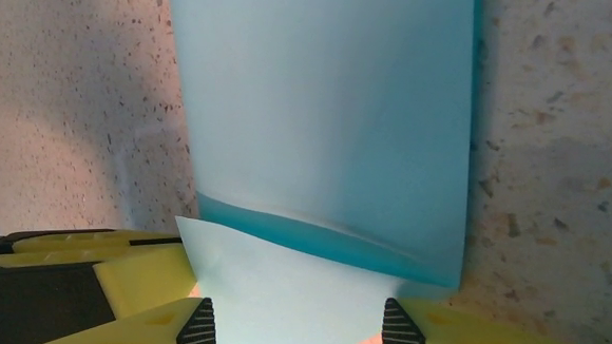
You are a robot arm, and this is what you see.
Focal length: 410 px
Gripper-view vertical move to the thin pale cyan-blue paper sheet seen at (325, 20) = up
